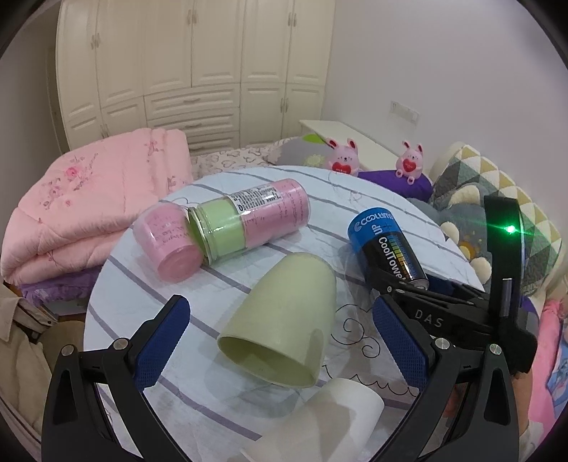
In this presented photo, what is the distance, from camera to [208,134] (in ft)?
5.526

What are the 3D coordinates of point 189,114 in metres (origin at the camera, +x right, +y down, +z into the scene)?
(-0.762, -0.949, 1.504)

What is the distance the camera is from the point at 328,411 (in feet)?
0.337

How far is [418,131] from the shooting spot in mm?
1041

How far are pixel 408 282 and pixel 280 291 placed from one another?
0.121 meters

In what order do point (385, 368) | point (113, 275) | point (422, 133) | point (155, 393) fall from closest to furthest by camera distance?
1. point (155, 393)
2. point (385, 368)
3. point (113, 275)
4. point (422, 133)

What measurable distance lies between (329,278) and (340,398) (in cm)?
10.2

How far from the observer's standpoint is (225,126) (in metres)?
1.698

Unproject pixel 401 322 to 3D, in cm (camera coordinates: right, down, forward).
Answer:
(5.1, 3.9, 8.0)

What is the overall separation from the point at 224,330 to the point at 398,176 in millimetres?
850

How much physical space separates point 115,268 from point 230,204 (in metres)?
0.172

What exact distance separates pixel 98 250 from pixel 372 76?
184.2 centimetres

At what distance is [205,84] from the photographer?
138.7cm

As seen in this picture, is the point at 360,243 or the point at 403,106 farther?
the point at 403,106

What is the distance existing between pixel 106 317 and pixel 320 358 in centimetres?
22.0

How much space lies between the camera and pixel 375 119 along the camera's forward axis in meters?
1.342

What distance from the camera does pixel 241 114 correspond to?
66.22 inches

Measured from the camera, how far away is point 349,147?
2.002 feet

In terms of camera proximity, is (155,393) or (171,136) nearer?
(155,393)

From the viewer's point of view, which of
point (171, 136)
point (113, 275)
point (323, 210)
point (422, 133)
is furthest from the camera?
point (171, 136)

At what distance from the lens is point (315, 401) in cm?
11.7

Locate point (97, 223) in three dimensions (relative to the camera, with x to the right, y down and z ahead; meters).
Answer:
(-0.592, -0.025, 0.516)
